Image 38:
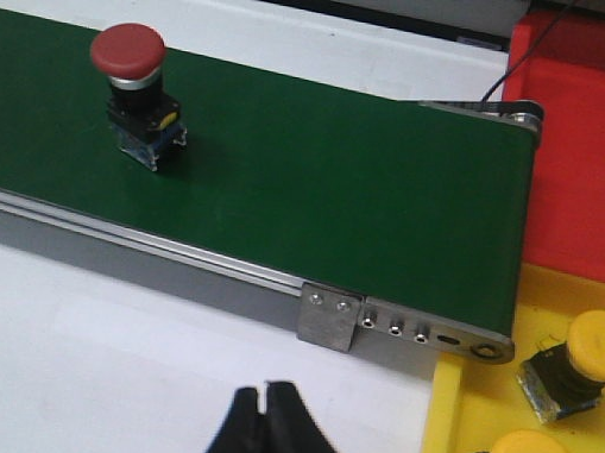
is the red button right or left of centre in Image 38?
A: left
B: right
A
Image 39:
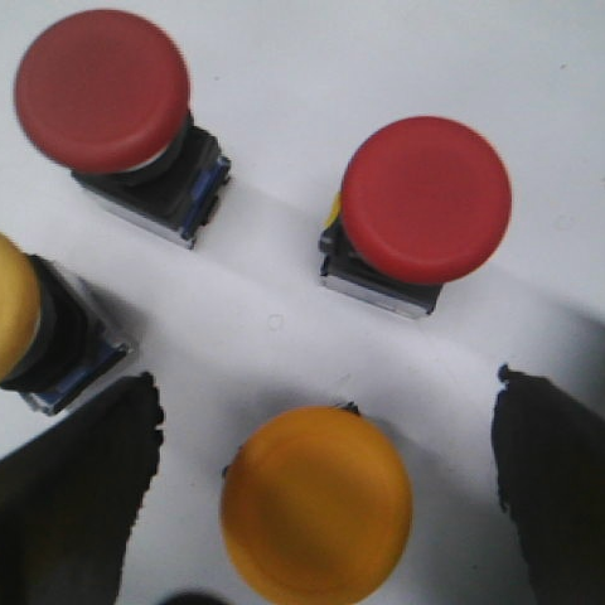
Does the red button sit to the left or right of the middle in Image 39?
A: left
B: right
B
